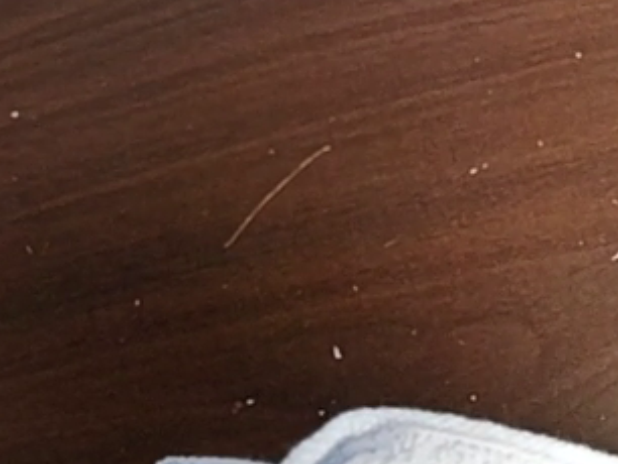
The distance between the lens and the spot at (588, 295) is 25.0 cm.
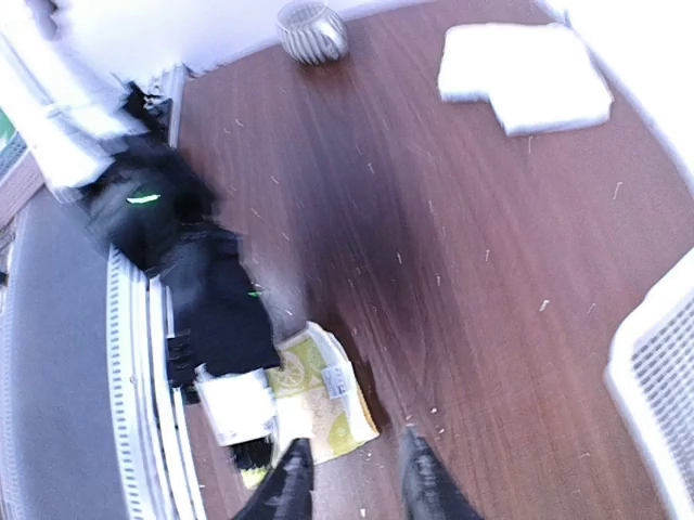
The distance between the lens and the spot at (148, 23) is 53.7 cm.
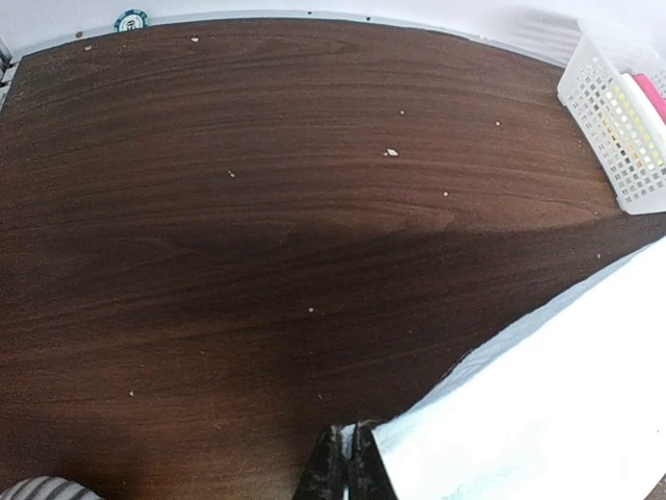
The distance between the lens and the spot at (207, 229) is 22.2 cm.
